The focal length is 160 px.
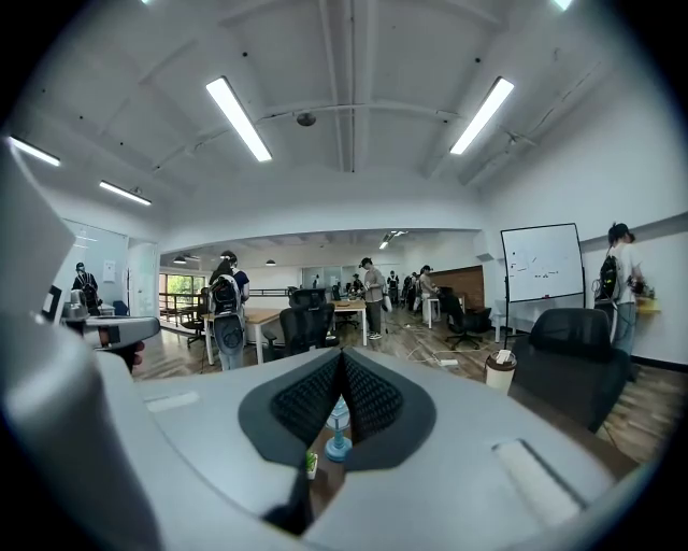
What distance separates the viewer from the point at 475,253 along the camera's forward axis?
292.2cm

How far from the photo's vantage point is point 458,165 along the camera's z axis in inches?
95.19

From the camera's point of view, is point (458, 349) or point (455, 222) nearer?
point (458, 349)

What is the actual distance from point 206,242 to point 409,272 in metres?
5.598

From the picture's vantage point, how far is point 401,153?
8.045 ft

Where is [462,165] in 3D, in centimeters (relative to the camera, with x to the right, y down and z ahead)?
(227.6, -203.4, 238.3)

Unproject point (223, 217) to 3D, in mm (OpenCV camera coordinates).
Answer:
(-2603, -1126, 2897)

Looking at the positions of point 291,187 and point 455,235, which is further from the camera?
point 455,235

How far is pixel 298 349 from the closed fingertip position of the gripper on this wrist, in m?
1.410

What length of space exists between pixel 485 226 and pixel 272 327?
4493 mm

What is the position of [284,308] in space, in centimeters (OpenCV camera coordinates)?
(-104.5, 65.3, 266.4)

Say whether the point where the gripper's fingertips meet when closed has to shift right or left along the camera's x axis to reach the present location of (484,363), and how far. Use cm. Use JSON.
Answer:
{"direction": "right", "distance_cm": 189.4}

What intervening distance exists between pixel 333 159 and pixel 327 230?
1.408 m

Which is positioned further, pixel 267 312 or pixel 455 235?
pixel 455 235

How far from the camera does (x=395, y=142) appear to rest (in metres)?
2.211

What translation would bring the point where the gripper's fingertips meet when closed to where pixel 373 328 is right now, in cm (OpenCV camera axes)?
(62.5, 119.8, 322.8)

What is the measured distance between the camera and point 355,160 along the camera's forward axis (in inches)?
100.15

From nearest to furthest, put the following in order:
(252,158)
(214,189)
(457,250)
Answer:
(252,158)
(214,189)
(457,250)

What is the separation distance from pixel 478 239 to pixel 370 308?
9.028 ft

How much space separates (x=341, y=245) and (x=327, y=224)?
2.359 m

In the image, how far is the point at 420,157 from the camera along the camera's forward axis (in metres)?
2.484

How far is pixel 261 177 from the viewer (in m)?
2.907

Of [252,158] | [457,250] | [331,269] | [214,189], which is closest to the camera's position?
[252,158]

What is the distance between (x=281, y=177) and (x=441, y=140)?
2999 millimetres

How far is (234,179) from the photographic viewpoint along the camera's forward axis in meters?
2.913

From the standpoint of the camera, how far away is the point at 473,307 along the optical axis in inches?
129.31

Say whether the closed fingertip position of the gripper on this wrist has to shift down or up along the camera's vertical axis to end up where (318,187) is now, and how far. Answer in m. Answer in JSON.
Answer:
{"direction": "up", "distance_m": 1.631}
